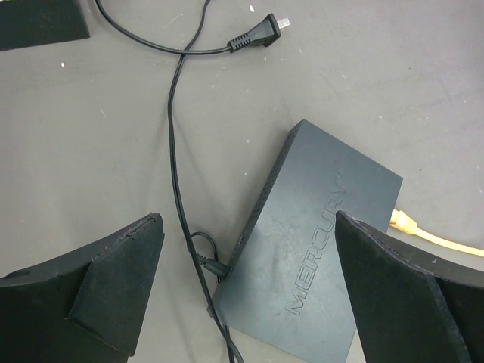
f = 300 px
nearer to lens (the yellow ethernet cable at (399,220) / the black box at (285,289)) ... the black box
